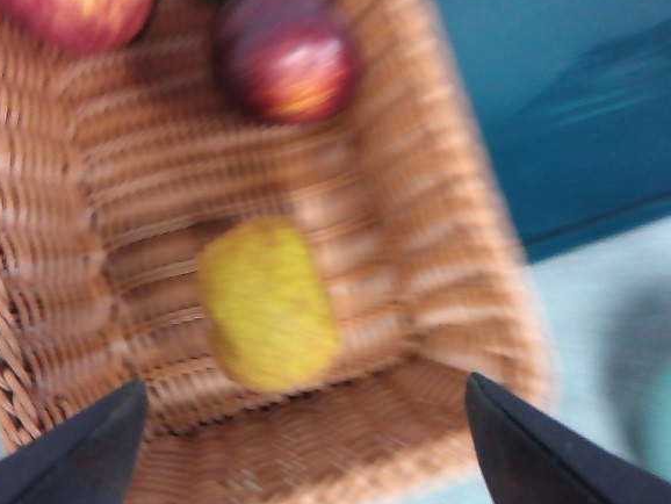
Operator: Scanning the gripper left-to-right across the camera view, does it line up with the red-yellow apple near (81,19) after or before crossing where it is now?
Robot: before
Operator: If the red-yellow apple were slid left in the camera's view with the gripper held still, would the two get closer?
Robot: no
